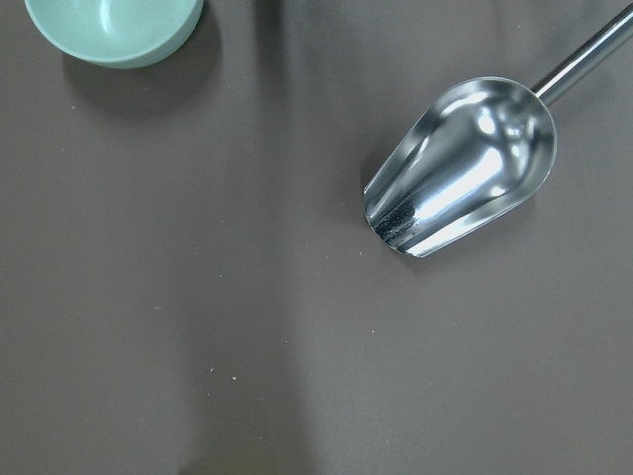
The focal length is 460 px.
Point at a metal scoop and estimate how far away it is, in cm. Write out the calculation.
Location: (459, 163)
Endpoints: (480, 77), (540, 186)
Size in pixels = √((540 - 480)² + (186 - 77)²) = 124 px
Actual size ≈ 8.9 cm
Distance from the camera = focal length · actual size / size in pixels = 460 · 8.9 / 124 = 33.0 cm
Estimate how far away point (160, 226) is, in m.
0.374
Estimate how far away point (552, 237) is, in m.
0.362
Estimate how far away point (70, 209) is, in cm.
37.8
